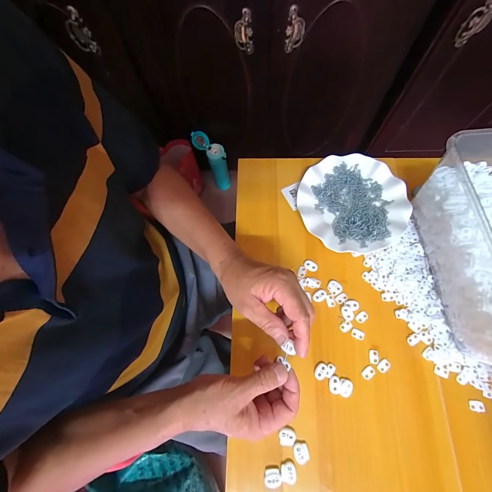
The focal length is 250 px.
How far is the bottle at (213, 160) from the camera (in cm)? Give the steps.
Edges: (196, 131), (228, 189)
True size ≈ 24.3 cm
Size in the image = √((228 - 196)² + (189 - 131)²) = 66 px
Distance = focal length · true size / size in the image = 250 · 24.3 / 66 = 92.0 cm
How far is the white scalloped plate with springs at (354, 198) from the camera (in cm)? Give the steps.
Edges: (296, 205), (412, 205)
True size ≈ 20.1 cm
Size in the image = 412 - 296 = 116 px
Distance = focal length · true size / size in the image = 250 · 20.1 / 116 = 43.3 cm
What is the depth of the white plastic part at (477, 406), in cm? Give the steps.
Edges: (468, 406), (484, 406)
True size ≈ 2.2 cm
Size in the image = 484 - 468 = 16 px
Distance = focal length · true size / size in the image = 250 · 2.2 / 16 = 34.4 cm
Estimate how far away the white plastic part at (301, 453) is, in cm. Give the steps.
Edges: (298, 441), (303, 465)
True size ≈ 3.1 cm
Size in the image = √((303 - 298)² + (465 - 441)²) = 25 px
Distance = focal length · true size / size in the image = 250 · 3.1 / 25 = 31.0 cm
